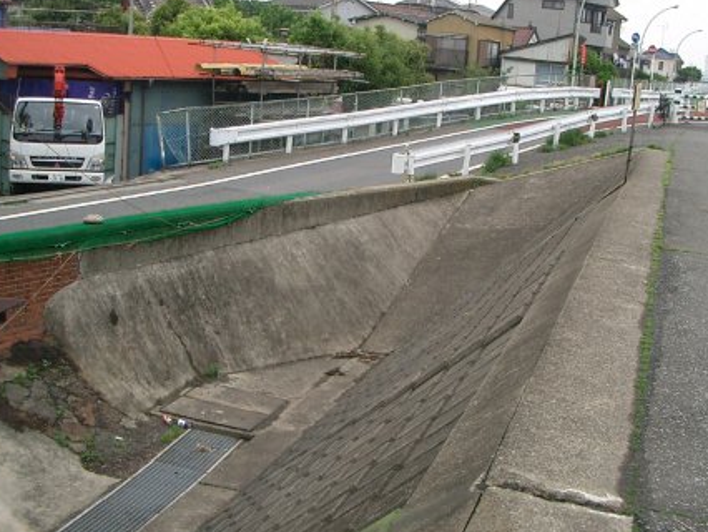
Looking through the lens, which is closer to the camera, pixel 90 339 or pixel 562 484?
pixel 562 484

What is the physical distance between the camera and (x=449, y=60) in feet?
182

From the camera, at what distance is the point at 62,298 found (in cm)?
1104

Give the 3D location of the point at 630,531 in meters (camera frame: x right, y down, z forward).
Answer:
(1.34, 1.28, 4.49)

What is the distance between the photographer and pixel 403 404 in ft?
27.5

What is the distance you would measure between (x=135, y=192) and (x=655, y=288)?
36.3 feet

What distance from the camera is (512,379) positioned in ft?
20.8

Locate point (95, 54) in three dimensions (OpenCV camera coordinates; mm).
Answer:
(-7021, -5756, 25083)

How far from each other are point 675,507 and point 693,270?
5.52 meters

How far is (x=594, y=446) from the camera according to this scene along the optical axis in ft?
17.4

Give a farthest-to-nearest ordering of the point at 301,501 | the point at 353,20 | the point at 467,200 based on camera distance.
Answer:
the point at 353,20, the point at 467,200, the point at 301,501

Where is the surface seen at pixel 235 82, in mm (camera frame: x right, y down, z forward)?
(-3448, -5327, 26837)

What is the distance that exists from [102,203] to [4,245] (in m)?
5.74

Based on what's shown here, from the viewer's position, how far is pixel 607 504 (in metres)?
4.69

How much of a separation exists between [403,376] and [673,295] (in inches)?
116

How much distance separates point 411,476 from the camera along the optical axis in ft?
18.1

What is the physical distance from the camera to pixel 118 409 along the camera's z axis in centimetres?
1090

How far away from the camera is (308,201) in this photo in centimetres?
1517

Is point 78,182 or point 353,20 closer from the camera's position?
point 78,182

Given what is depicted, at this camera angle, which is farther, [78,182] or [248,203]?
[78,182]

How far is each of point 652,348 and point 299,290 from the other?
7.76 meters

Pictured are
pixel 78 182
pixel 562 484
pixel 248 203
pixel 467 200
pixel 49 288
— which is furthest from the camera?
pixel 78 182

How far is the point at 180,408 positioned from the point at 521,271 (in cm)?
469
